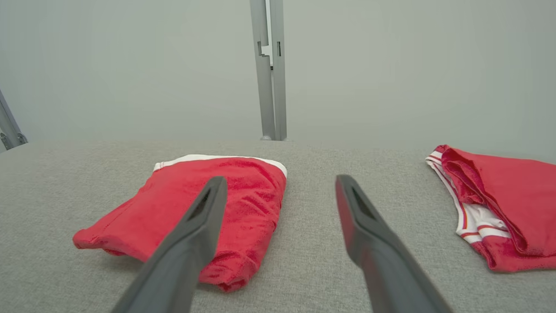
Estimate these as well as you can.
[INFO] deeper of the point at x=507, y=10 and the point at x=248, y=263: The point at x=507, y=10.
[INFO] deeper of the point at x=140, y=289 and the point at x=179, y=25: The point at x=179, y=25.
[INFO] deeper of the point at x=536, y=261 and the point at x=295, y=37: The point at x=295, y=37.
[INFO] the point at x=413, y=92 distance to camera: 0.69 m.
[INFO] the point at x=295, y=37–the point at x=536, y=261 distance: 0.62 m.
